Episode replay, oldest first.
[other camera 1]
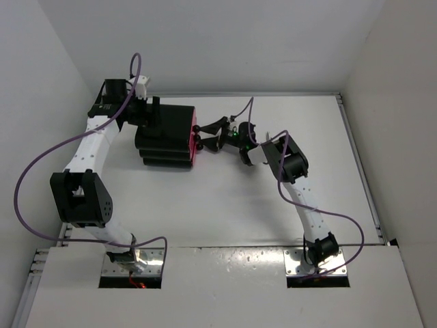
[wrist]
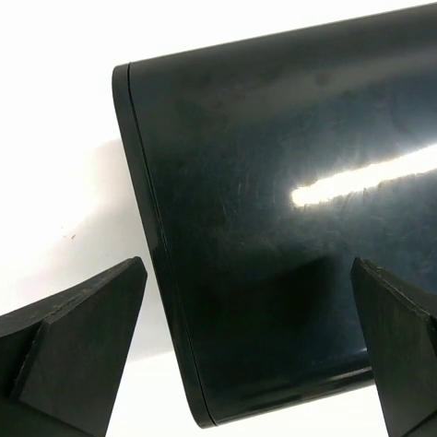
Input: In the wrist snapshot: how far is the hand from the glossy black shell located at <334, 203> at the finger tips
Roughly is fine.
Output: 2 inches
